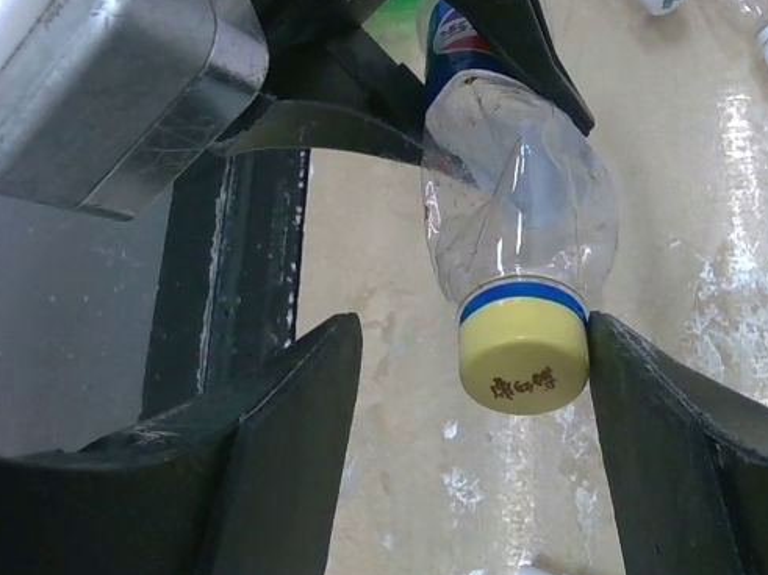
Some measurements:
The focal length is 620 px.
- Robot gripper question: is the blue label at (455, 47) within 0.2 metres of the fingertips in a straight line?
a) No
b) Yes
- b
- Would you say the claw sits to the right of the yellow cap at (524, 353)?
a) No
b) Yes
- a
- To get the blue label to the yellow cap at (524, 353), which way does it have to go in the frame: down or up?
a) down
b) up
- a
- Benchmarked against the yellow cap at (524, 353), is the blue label farther or closer from the viewer's standpoint?
a) closer
b) farther
- b
